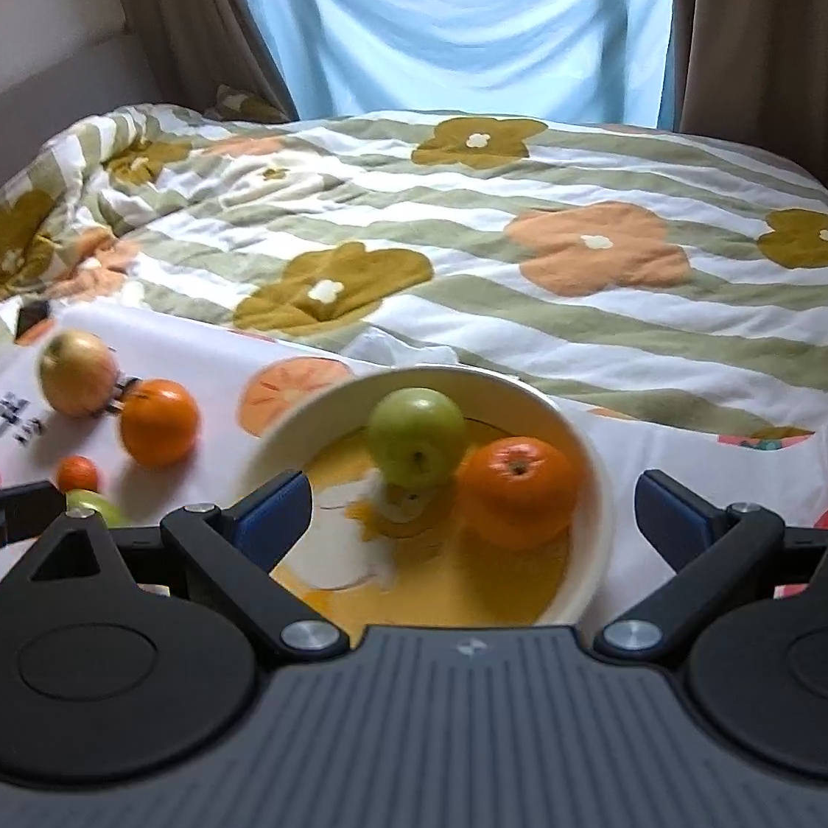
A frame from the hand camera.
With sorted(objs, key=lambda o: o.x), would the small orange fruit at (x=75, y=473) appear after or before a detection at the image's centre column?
before

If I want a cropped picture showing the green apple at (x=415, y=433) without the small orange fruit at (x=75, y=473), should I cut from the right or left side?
left

